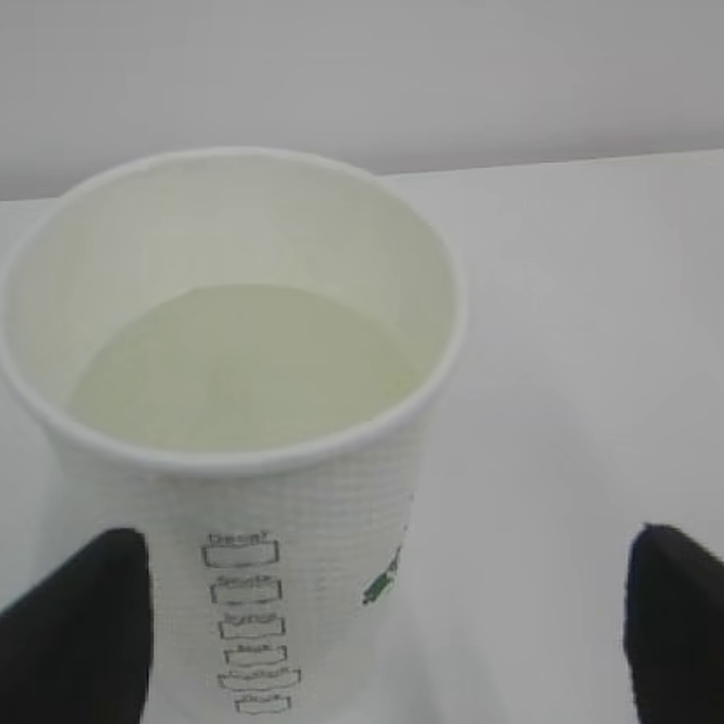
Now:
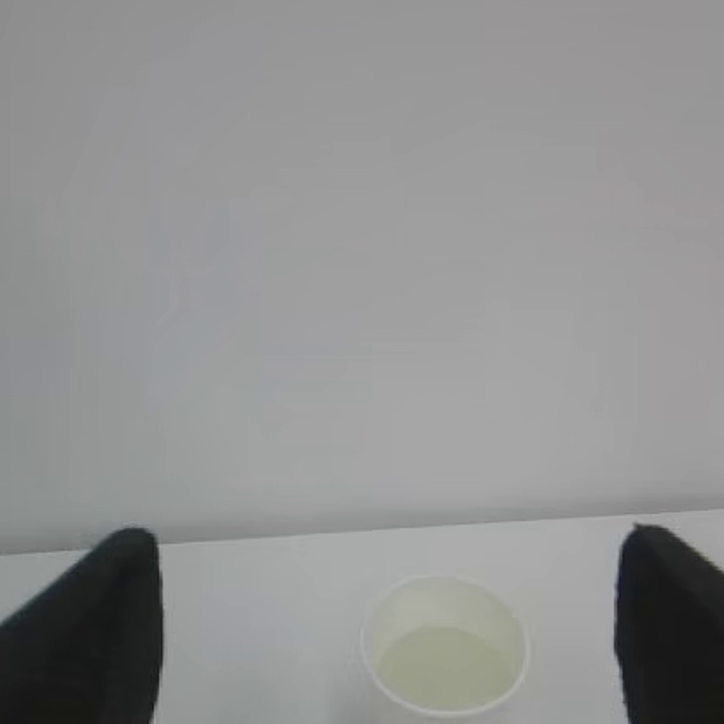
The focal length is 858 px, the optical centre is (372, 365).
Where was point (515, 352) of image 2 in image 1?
out of view
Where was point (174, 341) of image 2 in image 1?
out of view
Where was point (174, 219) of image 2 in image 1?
out of view
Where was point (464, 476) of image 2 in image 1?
[332, 104]
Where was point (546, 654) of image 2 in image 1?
[472, 368]
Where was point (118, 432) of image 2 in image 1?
out of view
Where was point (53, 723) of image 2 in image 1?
on the gripper
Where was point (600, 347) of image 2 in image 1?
out of view
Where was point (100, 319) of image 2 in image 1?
out of view
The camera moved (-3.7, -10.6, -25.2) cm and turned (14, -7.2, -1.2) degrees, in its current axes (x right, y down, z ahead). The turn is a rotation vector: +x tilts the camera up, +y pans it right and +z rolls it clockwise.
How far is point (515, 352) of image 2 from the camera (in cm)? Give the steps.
In image 1: out of view, so can't triangulate
Estimated depth ≈ 60.9 cm
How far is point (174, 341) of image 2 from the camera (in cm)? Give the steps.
In image 1: out of view, so can't triangulate
Estimated depth ≈ 58.7 cm
